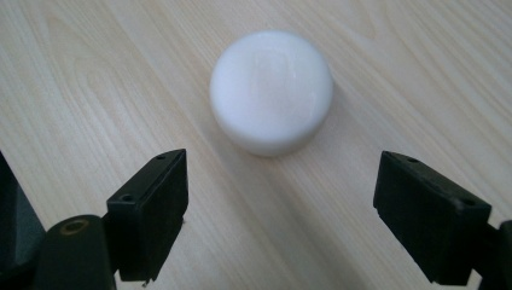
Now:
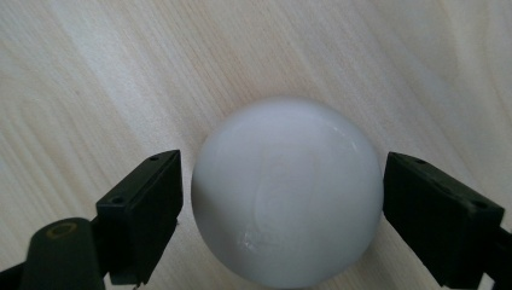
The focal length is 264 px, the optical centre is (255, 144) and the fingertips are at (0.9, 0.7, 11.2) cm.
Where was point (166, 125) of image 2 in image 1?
[187, 79]
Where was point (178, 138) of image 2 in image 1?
[196, 88]
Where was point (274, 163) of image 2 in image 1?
[261, 63]
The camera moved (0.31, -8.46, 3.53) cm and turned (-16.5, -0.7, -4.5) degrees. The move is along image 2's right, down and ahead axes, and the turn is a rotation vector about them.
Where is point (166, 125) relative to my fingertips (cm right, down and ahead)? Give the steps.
Same point in image 1: (187, 79)
Lens distortion: small
With the camera's turn undone = (187, 79) rotated by (16.5, 0.7, 4.5) degrees = (191, -16)
Parallax in y = -16 − 125 = -141 px
Pixels from centre = -16 − 144 = -160 px
Depth = (focal length × move down − pixels from centre × move ahead) ÷ parallax = (264 × (-8.46) − (-160) × 3.53) ÷ (-141) = (-2233.44 − (-564.8)) ÷ (-141) = -1668.64 ÷ (-141) = 11.8 cm
Right of the camera = (x − centre x) × depth ÷ focal length = (166 − 255) × 11.8 ÷ 264 = -4.0 cm
Down from the camera = (y − centre y) × depth ÷ focal length = (125 − 144) × 11.8 ÷ 264 = -0.8 cm
Offset = (right, down, depth) − fingertips = (-4.0, -0.8, 11.8) − (0.9, 0.7, 11.2) = (-4.9, -1.5, 0.6) cm
Between the fingers? maybe
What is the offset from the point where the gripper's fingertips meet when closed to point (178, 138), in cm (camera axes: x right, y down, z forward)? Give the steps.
Same point in image 1: (196, 88)
Lens distortion: small
With the camera's turn undone = (196, 88) rotated by (16.5, 0.7, 4.5) degrees = (201, -4)
Parallax in y = -4 − 138 = -142 px
Pixels from centre = -4 − 144 = -148 px
Depth = (focal length × move down − pixels from centre × move ahead) ÷ parallax = (264 × (-8.46) − (-148) × 3.53) ÷ (-142) = (-2233.44 − (-522.44)) ÷ (-142) = -1711 ÷ (-142) = 12.0 cm
Right of the camera = (x − centre x) × depth ÷ focal length = (178 − 255) × 12.0 ÷ 264 = -3.5 cm
Down from the camera = (y − centre y) × depth ÷ focal length = (138 − 144) × 12.0 ÷ 264 = -0.3 cm
Offset = (right, down, depth) − fingertips = (-3.5, -0.3, 12.0) − (0.9, 0.7, 11.2) = (-4.4, -1.0, 0.8) cm
Between the fingers? maybe
